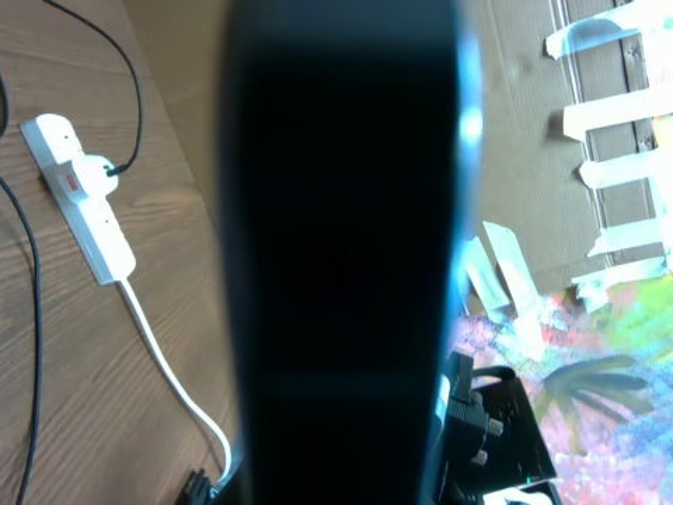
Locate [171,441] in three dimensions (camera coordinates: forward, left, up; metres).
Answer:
(0.600, 0.218, -0.250)

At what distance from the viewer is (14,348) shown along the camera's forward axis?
1.370 feet

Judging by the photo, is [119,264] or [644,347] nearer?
[119,264]

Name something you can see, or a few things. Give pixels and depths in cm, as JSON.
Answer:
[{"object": "colourful painted sheet", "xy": [670, 281], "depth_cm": 92.7}]

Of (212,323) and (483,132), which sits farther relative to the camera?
(483,132)

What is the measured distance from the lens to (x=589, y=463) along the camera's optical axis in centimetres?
107.1

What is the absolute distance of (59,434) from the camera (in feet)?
1.434

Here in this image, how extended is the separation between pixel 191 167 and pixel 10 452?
645 millimetres

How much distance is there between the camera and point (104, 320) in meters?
0.544

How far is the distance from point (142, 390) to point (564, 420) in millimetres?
926

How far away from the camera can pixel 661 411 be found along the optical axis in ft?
3.335

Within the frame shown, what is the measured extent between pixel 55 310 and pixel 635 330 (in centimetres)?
105.8

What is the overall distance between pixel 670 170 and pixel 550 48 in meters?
0.333

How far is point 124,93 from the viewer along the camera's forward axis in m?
0.748

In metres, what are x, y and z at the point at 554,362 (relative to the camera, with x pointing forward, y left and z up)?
(1.000, -0.480, -0.242)

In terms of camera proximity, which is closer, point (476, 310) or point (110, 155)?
point (110, 155)

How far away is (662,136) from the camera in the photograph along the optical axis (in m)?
0.846

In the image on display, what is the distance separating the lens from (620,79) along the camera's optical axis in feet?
2.696
